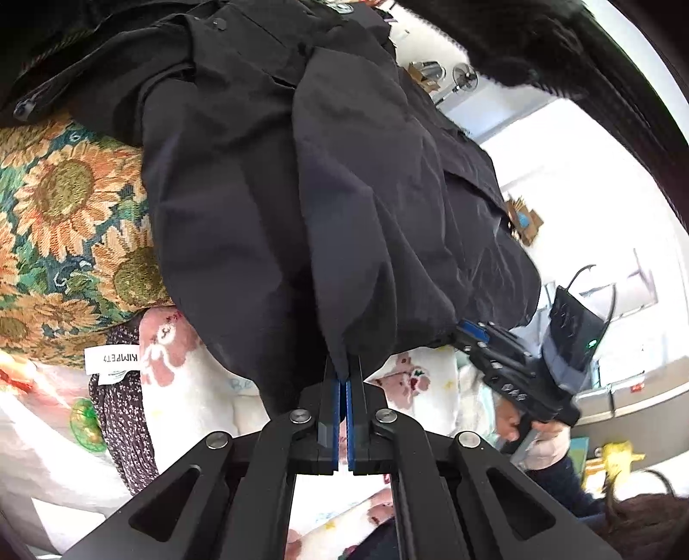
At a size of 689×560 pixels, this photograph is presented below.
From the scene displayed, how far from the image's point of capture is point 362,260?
11.1 centimetres

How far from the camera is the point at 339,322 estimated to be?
0.352 feet

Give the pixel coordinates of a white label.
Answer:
(113, 360)

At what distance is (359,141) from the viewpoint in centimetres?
15.4

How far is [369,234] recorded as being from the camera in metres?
0.112

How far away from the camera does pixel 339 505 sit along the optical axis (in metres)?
0.178

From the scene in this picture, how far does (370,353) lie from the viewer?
119 millimetres

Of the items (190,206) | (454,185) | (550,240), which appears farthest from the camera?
(550,240)

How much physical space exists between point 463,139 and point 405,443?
545mm

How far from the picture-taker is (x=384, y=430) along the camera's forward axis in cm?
7.3

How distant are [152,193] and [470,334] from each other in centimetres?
23.0

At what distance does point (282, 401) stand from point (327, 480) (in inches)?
4.91

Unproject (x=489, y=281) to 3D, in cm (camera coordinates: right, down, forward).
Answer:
(19.5, -1.3, 31.9)

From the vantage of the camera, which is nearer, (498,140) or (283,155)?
(283,155)

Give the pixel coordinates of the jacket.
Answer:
[302,172]

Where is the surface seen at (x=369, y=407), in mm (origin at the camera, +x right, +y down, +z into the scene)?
(9, 41, 87)

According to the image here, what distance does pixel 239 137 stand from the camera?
0.122 m

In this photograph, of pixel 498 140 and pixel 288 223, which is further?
pixel 498 140

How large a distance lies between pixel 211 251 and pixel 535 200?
12.899ft

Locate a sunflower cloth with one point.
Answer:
(65, 207)
